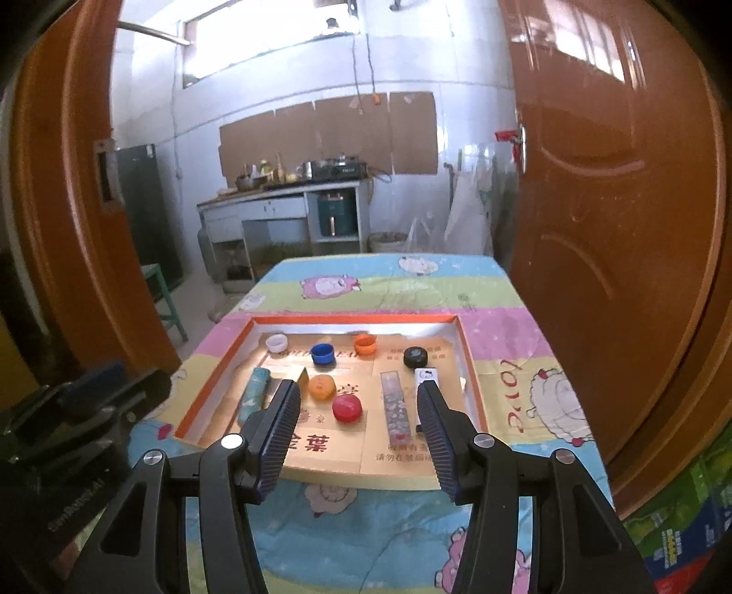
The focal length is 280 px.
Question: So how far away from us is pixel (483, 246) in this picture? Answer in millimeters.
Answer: About 1363 millimeters.

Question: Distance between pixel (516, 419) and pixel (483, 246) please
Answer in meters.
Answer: About 1.300 meters.

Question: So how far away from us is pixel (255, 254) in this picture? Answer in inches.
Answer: About 77.1 inches.

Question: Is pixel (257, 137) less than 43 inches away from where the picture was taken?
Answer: No.

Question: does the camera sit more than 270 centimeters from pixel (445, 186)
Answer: No.

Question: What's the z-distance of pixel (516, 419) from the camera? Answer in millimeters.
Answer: About 248 millimeters.

